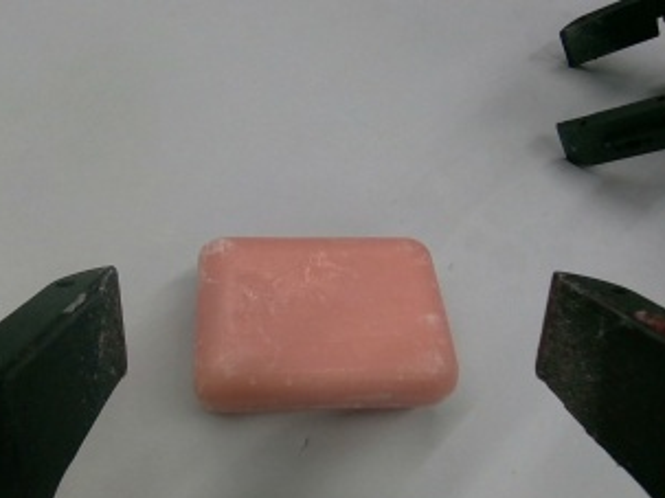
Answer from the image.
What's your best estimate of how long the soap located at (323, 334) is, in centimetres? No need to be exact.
7 centimeters

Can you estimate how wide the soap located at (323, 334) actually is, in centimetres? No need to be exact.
5 centimeters

